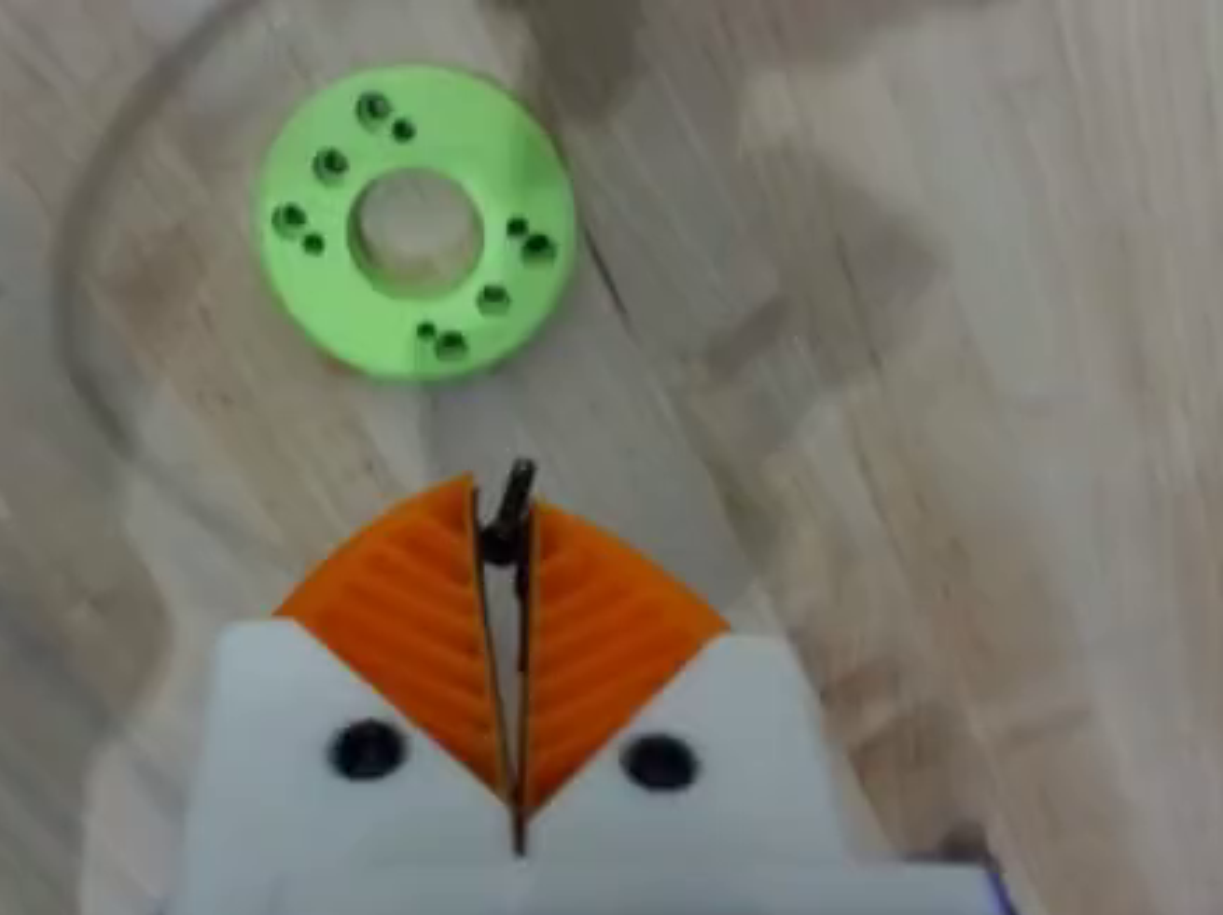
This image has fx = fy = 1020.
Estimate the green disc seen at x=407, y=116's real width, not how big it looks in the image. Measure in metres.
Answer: 0.088
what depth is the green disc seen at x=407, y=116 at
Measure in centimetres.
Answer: 26.9
